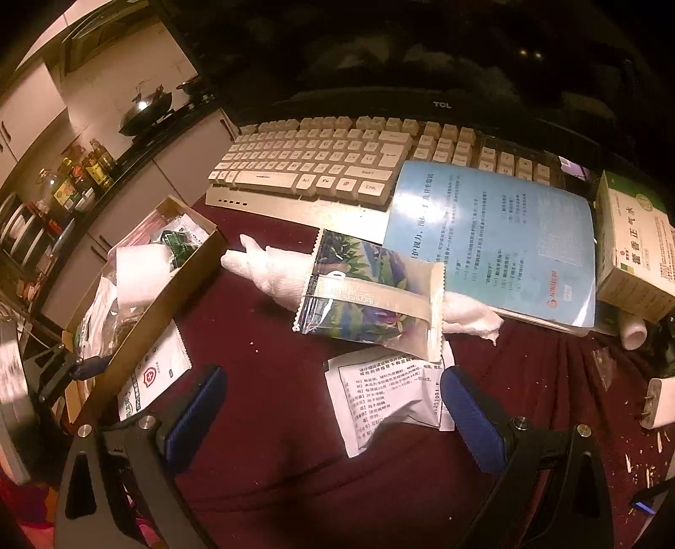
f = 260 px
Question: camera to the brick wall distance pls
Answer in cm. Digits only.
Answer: can't see any brick wall

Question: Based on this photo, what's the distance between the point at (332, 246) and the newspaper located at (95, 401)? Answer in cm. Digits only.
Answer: not in this picture

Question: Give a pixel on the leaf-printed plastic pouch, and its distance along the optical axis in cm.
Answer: (367, 292), 14.6cm

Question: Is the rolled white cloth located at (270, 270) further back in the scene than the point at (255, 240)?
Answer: no

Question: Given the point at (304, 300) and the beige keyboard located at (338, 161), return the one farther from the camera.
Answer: beige keyboard located at (338, 161)

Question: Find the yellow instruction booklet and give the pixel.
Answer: no yellow instruction booklet in this image

